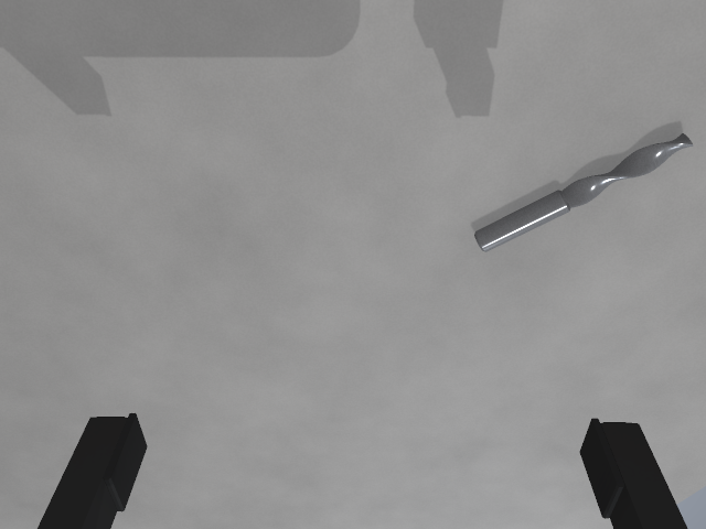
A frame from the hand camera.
[request] Now determine: point (x=502, y=503) or point (x=374, y=277), which is farther from the camera? Tell me briefly.
[reply] It would be point (x=502, y=503).
[request] If you measured straight from point (x=532, y=476) to point (x=374, y=277) with a ruler, what would you get in cm? Roughly is fine. Tell me briefly.
[reply] Around 16 centimetres, point to point.
[request] Looking at this photo, what's the depth of point (x=532, y=476) in cm? Roughly is fine. Tell me briefly.
[reply] 31 centimetres, roughly.
